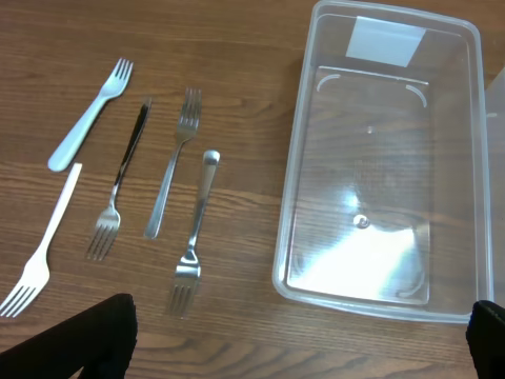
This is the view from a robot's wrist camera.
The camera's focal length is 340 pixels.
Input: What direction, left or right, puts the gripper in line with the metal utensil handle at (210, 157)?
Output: Pretty sure it's left.
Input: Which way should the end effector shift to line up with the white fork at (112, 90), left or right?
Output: From what I can see, left.
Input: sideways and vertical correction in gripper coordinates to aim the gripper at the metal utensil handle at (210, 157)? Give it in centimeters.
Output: It's 11.1cm left and 7.1cm down.
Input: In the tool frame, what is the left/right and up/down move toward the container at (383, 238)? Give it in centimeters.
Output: Go 9.0cm right and 14.8cm down.
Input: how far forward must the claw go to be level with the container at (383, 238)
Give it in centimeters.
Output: About 25.6cm along the axis.
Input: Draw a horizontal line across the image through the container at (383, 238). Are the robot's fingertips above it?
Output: No.
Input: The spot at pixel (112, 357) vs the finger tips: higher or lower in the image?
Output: The spot at pixel (112, 357) is lower in the image.
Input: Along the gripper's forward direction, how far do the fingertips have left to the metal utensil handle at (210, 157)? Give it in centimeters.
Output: The metal utensil handle at (210, 157): 31.0cm.
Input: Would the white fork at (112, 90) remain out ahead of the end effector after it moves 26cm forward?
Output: Yes
